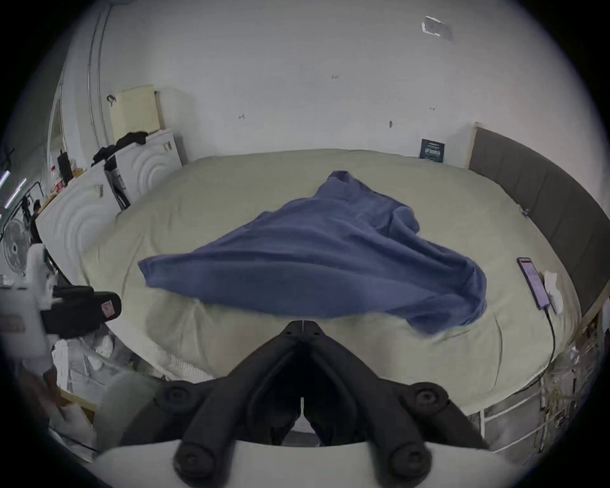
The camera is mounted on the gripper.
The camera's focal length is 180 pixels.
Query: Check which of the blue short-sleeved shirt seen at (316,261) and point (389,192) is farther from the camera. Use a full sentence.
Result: Of the pair the blue short-sleeved shirt seen at (316,261) and point (389,192), the one farther out is point (389,192).
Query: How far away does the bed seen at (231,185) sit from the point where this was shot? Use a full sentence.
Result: From the viewpoint of this photo, the bed seen at (231,185) is 61.9 centimetres away.
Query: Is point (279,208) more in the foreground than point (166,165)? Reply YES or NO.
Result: YES.
